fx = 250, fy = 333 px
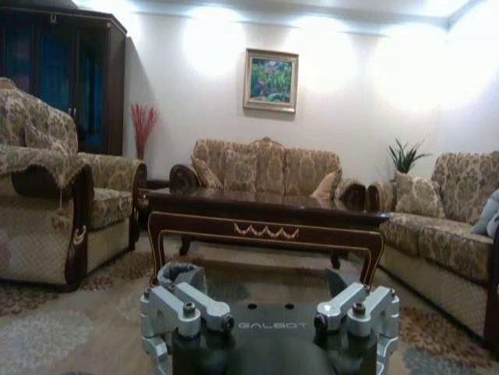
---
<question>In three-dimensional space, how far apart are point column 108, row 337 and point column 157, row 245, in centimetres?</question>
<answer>58 cm</answer>
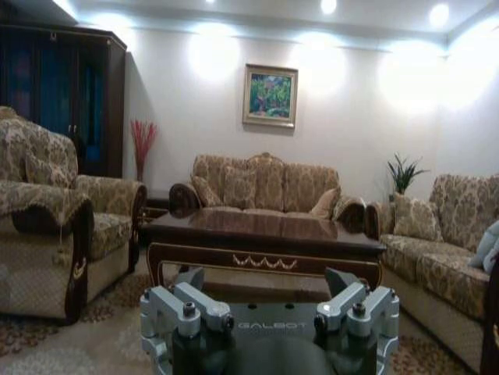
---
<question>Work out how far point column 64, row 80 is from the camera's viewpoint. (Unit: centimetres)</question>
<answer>338 cm</answer>
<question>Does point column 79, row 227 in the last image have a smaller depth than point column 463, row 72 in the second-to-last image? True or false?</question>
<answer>True</answer>
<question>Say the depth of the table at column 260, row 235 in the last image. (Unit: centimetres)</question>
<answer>175 cm</answer>
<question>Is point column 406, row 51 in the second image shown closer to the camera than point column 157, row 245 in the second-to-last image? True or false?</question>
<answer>False</answer>
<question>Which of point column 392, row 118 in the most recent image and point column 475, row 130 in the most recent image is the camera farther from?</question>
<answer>Point column 392, row 118 in the most recent image</answer>
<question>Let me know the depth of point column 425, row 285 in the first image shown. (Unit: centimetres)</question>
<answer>187 cm</answer>
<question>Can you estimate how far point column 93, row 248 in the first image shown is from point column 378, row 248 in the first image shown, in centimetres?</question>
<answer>202 cm</answer>
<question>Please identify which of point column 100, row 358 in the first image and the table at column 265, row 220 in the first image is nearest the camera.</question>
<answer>Point column 100, row 358 in the first image</answer>
